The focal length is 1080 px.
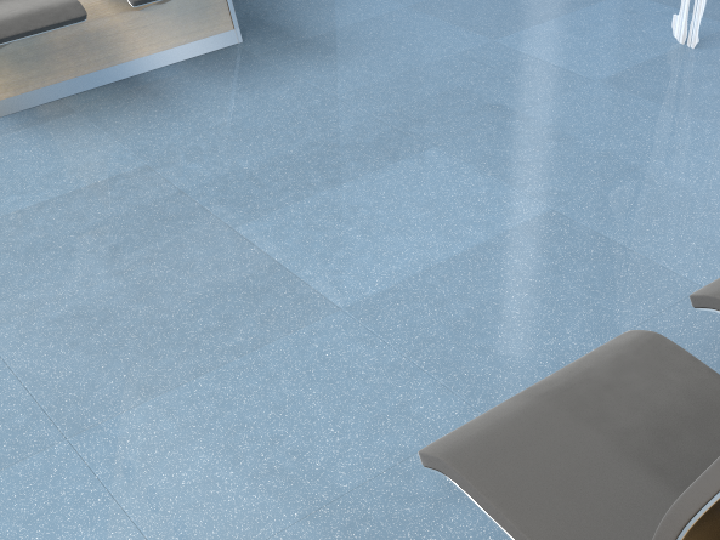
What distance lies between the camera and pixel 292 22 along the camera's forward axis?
4.25m

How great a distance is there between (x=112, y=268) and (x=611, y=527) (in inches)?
64.8

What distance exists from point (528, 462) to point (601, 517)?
0.13m

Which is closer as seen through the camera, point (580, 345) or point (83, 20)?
point (580, 345)

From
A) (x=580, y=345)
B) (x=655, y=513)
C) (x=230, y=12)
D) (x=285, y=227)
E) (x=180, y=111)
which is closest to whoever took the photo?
(x=655, y=513)

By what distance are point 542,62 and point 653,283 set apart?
1.38 m

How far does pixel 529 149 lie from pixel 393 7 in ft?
4.29

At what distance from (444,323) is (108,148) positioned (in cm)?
137

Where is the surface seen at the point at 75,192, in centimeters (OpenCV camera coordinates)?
(-84, -23, 314)

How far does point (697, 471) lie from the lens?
64.5 inches

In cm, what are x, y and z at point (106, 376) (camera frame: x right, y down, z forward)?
(-58, 24, 243)

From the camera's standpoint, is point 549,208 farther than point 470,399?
Yes

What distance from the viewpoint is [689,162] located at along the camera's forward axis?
3.23 m

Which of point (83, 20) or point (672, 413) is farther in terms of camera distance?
point (83, 20)

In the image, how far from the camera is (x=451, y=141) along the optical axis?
3367 mm

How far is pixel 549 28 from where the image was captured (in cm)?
412

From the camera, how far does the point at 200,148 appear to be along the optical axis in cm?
336

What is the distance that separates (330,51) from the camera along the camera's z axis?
399cm

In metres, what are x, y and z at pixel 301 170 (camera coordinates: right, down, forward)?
(-0.18, -0.30, 3.23)

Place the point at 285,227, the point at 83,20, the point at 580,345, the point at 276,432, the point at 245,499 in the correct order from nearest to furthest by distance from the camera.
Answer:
the point at 245,499 < the point at 276,432 < the point at 580,345 < the point at 285,227 < the point at 83,20

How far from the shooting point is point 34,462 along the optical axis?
220 centimetres

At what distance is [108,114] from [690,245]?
1909mm

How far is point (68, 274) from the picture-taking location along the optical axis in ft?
9.13
